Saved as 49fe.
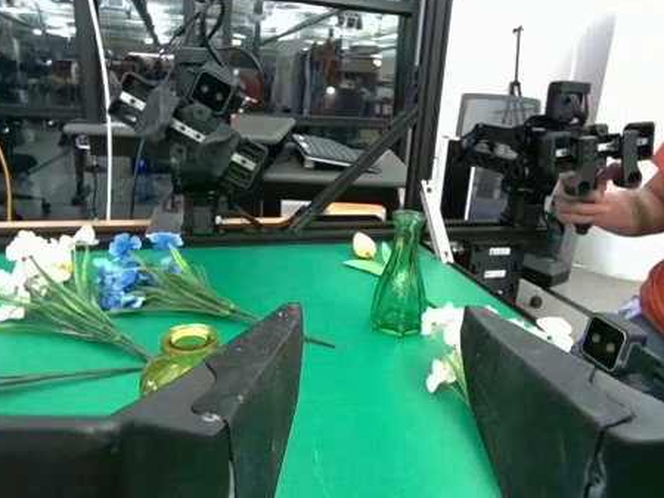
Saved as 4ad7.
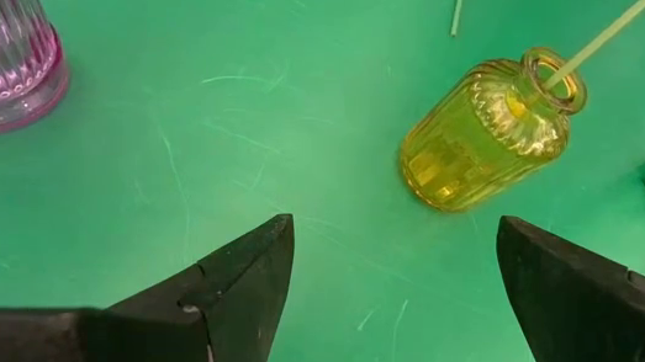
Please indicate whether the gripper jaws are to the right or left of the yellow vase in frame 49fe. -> right
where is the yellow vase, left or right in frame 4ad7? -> right
